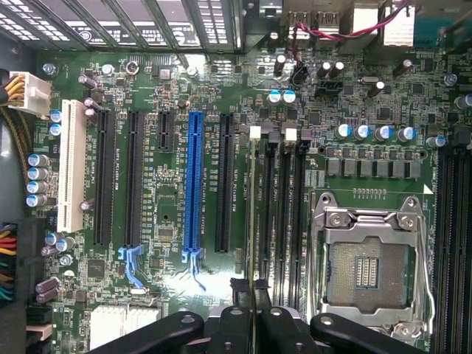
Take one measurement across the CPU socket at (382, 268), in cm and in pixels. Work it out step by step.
True size ≈ 7.7 cm
Opposite edges: (308, 265), (427, 270)
Size in the image = √((427 − 308)² + (270 − 265)²) = 119 px
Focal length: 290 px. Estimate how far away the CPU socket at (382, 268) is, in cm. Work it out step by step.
Depth = focal length × true size ÷ size in the image = 290 × 7.7 ÷ 119 = 18.8 cm
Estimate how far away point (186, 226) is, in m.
0.19
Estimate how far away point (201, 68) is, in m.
0.20
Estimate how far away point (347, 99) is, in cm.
19.3
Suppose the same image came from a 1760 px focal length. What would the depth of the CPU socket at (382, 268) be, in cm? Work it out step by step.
Depth = focal length × true size ÷ size in the image = 1760 × 7.7 ÷ 119 = 113.9 cm
